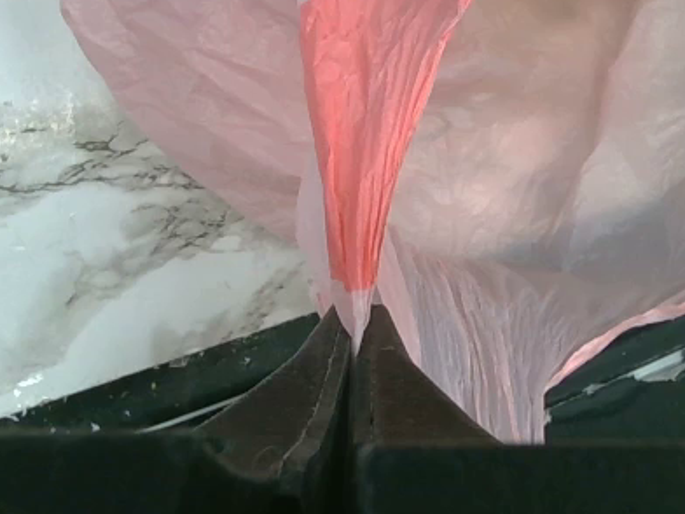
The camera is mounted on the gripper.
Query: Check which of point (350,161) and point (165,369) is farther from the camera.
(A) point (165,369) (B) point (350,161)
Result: A
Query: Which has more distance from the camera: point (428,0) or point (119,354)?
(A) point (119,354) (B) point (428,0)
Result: A
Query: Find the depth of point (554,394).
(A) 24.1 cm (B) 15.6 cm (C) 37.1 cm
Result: C
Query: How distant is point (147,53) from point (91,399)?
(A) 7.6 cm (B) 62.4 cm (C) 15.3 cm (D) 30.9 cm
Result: C
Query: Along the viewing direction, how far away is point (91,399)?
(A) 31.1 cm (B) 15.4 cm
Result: A
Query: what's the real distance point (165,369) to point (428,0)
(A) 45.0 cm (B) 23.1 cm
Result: B
